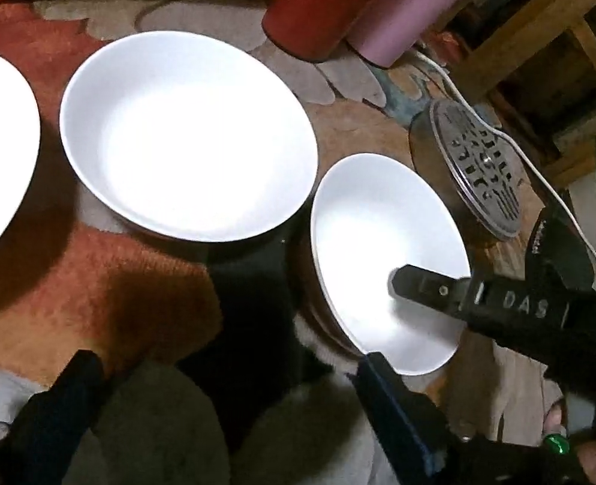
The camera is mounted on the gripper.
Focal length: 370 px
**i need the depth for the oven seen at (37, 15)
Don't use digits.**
no oven in this image

**Locate a small white bowl with one point.**
(379, 242)

